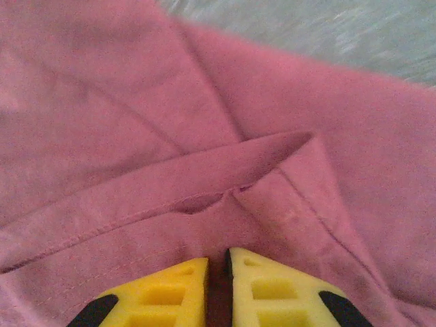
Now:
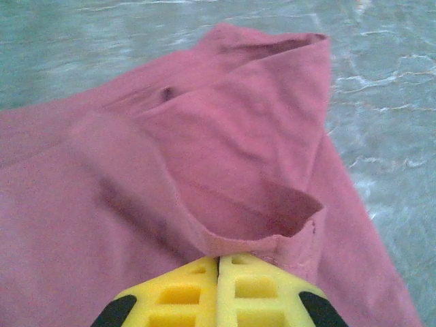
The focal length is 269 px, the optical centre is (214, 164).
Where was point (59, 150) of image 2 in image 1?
out of view
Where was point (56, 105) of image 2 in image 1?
out of view
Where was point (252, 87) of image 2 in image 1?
out of view
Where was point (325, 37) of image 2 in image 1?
out of view
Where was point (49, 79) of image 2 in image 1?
out of view
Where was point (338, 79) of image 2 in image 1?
out of view
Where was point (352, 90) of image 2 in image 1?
out of view
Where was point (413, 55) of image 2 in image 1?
out of view
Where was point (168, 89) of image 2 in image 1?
out of view
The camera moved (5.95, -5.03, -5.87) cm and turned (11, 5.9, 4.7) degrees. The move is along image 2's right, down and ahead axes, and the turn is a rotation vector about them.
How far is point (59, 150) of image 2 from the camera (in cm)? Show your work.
Match in image 1: out of view, so can't triangulate
Depth: about 16.8 cm
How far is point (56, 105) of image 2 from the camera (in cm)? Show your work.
Match in image 1: out of view, so can't triangulate
Depth: about 17.2 cm
